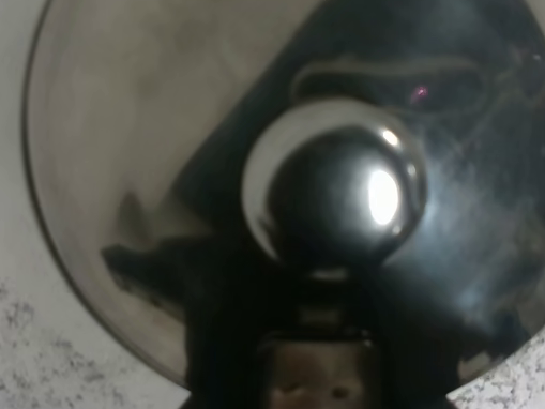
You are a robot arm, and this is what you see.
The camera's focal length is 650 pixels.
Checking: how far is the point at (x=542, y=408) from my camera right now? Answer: I'd say 7.2 inches.
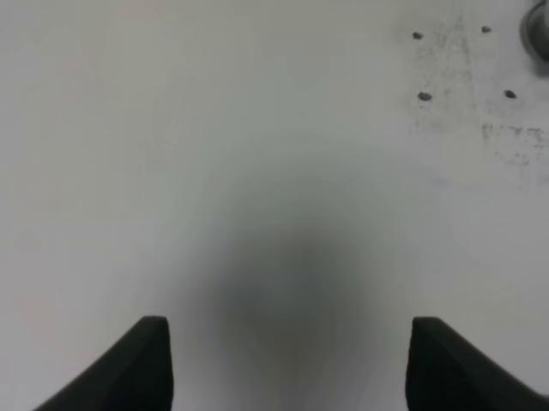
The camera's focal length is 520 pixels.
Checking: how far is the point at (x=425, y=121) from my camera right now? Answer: I'd say 15.9 inches.
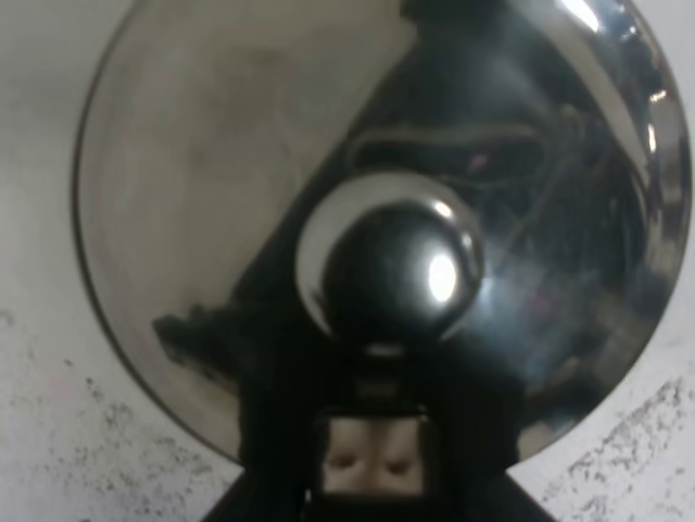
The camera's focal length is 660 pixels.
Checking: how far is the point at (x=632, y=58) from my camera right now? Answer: I'd say 5.9 inches.
